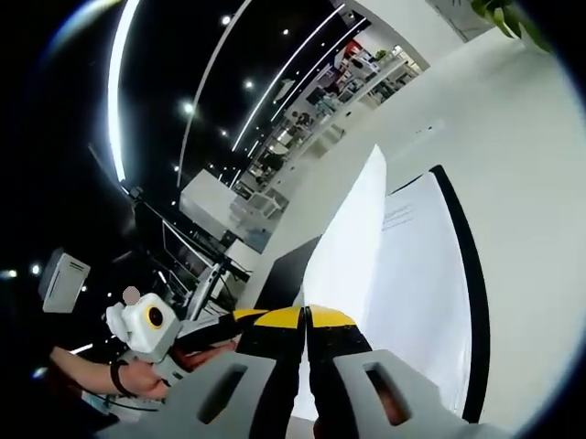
Q: Depth to the spot at (323, 219), please.
A) 0.9 meters
B) 0.3 meters
C) 0.5 meters
D) 1.7 meters
A: C)
Q: What's the camera's distance to the spot at (298, 133)?
A) 15.4 meters
B) 4.9 meters
C) 8.7 meters
A: B)
Q: Less than 4 meters between the lens and the spot at (313, 144)?
A) No
B) Yes
A: B)
Q: Pick the farther one: the spot at (186, 179) or the spot at (156, 137).
A) the spot at (186, 179)
B) the spot at (156, 137)
A: A)
Q: Which has the larger depth value, the spot at (406, 101) or the spot at (206, 174)?
A) the spot at (406, 101)
B) the spot at (206, 174)
A: B)
Q: What distance separates the spot at (206, 174) from the spot at (323, 219)?
A) 2.5 meters
B) 3.5 meters
C) 5.1 meters
D) 7.3 meters
A: C)
